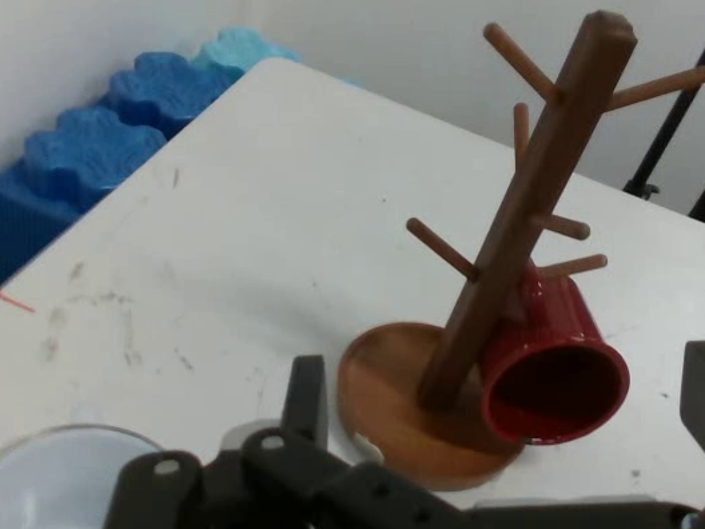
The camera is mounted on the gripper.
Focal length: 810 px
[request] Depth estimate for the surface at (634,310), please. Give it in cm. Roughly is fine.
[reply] Roughly 75 centimeters.
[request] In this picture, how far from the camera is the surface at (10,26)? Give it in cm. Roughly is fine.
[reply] The depth is 74 centimeters.
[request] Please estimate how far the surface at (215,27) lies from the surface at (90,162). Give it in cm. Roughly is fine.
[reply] Looks like 44 centimeters.
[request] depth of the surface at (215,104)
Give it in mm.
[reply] The depth is 837 millimeters.
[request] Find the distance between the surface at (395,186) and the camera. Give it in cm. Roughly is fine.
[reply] Close to 81 centimeters.
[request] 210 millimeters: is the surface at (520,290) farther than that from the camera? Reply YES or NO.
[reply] YES
